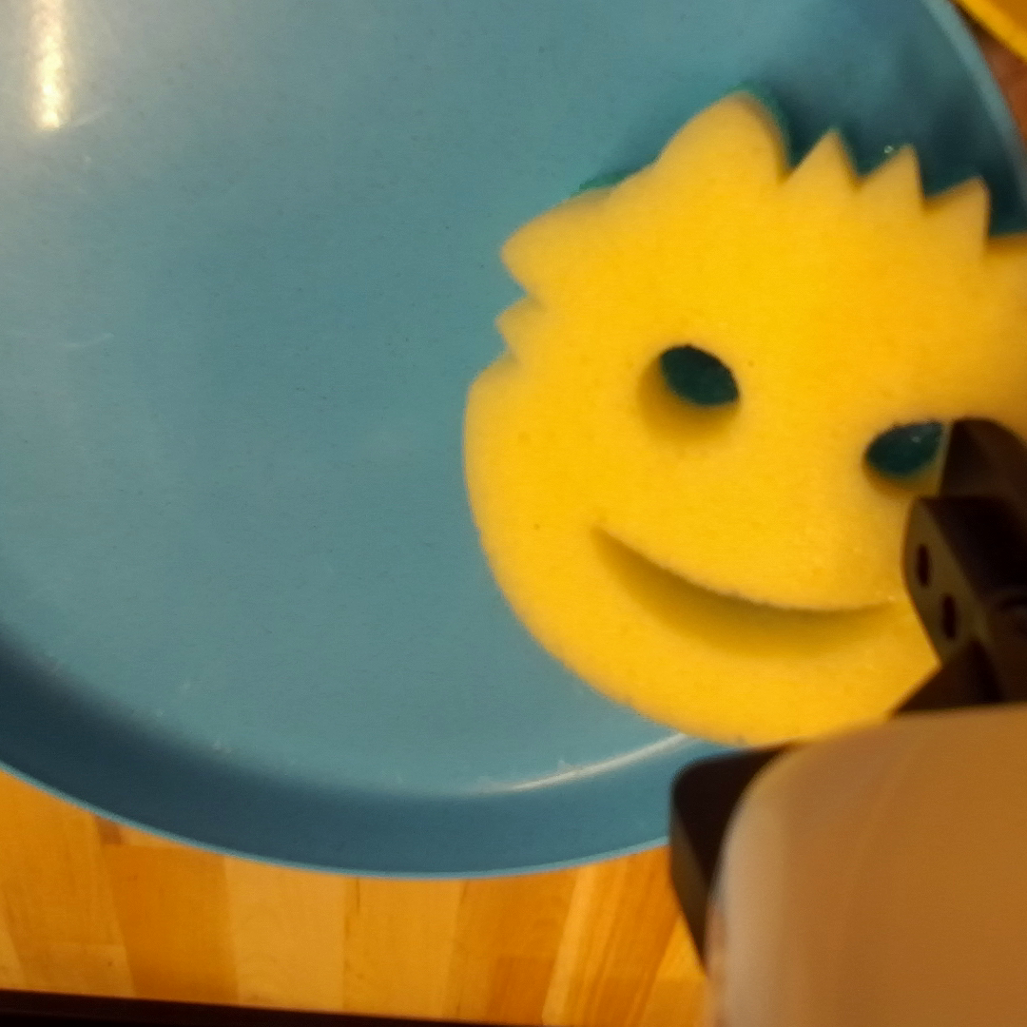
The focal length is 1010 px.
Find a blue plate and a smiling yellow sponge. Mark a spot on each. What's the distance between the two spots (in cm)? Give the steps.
Blue plate: pixel (179, 477), depth: about 21.5 cm
Smiling yellow sponge: pixel (729, 513), depth: about 16.3 cm
Offset across the image: about 11.1 cm
Depth offset = 21.5 - 16.3 = 5.2 cm
Distance = sqrt(offset across the image^2 + depth offset^2) = sqrt(11.1^2 + 5.2^2) = 12.3 cm
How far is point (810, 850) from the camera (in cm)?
7.0
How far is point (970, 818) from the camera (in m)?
0.071
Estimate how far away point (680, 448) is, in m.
0.160
